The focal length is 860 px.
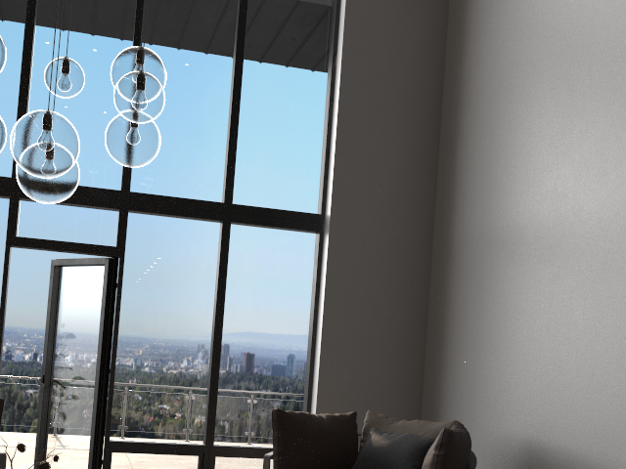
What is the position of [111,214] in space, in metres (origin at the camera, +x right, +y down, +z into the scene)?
(-1.67, -0.16, 7.16)

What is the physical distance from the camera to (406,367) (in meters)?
7.39

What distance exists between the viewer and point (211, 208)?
7.28 metres

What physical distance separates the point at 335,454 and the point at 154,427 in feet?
5.99

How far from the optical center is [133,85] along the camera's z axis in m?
3.12

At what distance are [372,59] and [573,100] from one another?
7.92ft

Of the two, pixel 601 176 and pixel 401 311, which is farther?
pixel 401 311

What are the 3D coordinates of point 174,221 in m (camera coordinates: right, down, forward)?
(-1.17, -0.11, 7.29)

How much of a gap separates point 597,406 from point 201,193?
12.6ft

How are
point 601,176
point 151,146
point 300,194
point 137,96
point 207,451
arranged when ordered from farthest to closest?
point 300,194
point 207,451
point 601,176
point 151,146
point 137,96

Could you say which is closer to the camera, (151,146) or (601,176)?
(151,146)

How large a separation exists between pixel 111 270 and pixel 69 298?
24.4 inches

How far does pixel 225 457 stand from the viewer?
7128 mm

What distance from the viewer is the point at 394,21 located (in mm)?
7749

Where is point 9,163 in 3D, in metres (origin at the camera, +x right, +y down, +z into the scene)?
(-2.45, -0.56, 7.00)

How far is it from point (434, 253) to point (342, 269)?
0.84m

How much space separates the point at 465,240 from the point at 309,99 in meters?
1.94

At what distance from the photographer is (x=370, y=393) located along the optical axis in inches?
287

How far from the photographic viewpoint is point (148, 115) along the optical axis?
3.17m

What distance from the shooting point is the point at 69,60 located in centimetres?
367

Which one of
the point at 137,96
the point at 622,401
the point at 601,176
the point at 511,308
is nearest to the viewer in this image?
the point at 137,96

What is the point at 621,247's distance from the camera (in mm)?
4913

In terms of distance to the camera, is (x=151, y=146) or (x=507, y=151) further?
(x=507, y=151)
